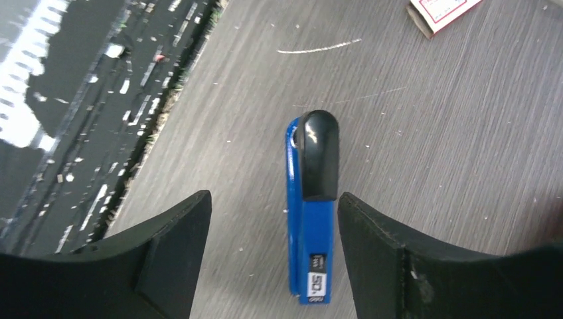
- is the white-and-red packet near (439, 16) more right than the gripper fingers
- yes
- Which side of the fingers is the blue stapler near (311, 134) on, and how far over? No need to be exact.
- Looks like 26 mm to the right.
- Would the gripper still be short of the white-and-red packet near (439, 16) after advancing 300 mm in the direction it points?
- no
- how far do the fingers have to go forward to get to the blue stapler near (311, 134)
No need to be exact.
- 58 mm in the pointing direction.
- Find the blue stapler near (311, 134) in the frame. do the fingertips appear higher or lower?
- In the frame, the fingertips appear lower than the blue stapler near (311, 134).
